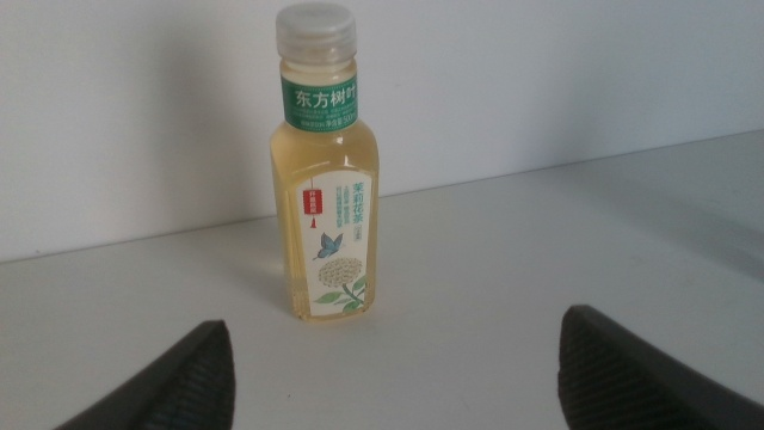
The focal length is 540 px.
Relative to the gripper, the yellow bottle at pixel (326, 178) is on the left.
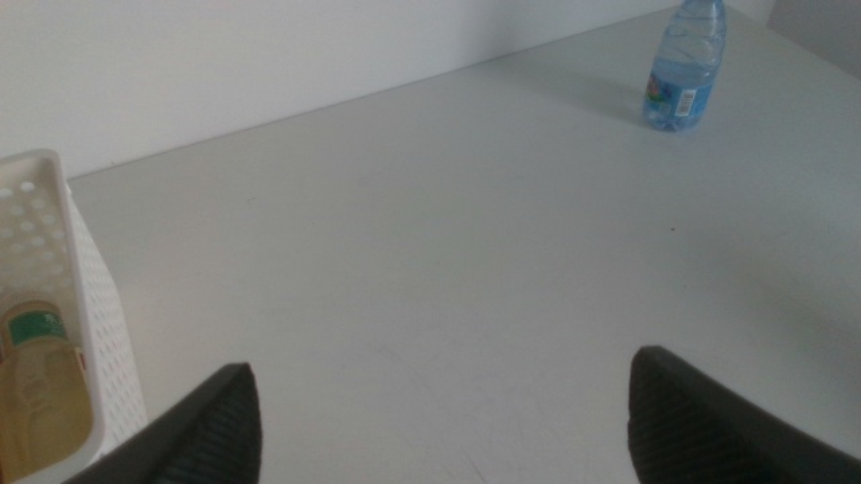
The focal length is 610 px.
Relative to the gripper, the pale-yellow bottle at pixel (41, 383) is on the left.
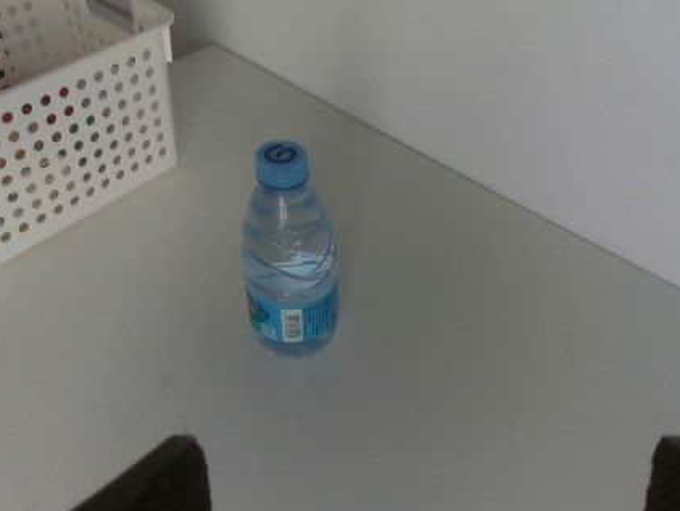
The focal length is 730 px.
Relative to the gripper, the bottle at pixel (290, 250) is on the left.
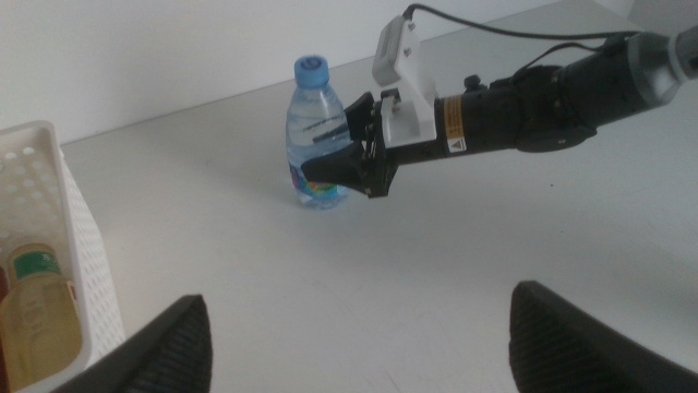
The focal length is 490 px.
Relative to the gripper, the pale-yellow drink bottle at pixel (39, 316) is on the left.
